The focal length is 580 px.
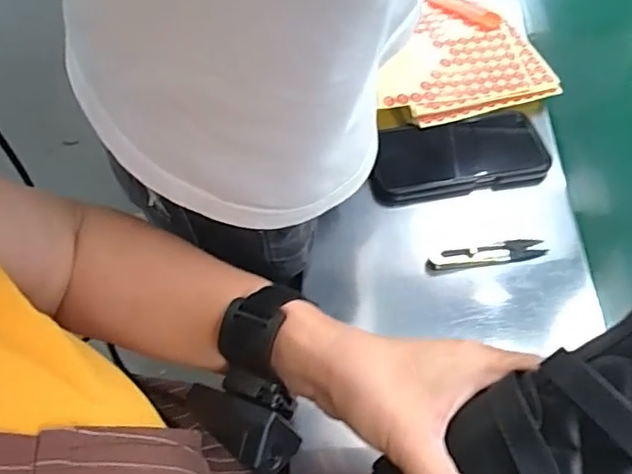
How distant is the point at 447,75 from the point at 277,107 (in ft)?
1.169

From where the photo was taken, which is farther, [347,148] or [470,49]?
[470,49]

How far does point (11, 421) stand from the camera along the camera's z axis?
0.208 meters

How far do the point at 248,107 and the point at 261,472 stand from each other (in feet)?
0.619

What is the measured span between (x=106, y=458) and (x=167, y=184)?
7.14 inches

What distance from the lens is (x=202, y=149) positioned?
0.332m

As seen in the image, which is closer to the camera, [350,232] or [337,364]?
[337,364]

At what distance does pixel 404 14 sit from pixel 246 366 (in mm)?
281

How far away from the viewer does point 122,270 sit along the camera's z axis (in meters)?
0.349

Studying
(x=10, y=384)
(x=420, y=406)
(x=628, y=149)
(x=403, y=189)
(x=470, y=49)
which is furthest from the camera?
(x=628, y=149)

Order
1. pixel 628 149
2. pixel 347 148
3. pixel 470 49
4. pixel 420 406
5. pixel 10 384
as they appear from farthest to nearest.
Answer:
pixel 628 149 → pixel 470 49 → pixel 347 148 → pixel 420 406 → pixel 10 384

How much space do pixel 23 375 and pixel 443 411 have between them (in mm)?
183

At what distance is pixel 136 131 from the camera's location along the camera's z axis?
35.7 centimetres

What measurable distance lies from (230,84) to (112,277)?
0.139 m

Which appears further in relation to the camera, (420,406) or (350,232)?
(350,232)

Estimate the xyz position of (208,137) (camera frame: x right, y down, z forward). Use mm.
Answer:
(-60, -56, 323)

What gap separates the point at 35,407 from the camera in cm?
21.7

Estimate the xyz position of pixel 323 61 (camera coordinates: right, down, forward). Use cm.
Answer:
(0.3, -7.9, 26.0)

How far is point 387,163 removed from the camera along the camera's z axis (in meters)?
0.552

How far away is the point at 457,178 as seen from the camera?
1.748ft

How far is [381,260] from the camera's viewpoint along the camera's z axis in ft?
2.209

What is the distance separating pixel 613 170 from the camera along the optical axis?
61.08 inches

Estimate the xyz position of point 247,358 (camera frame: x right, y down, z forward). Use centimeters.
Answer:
(-3.8, 6.6, 31.5)
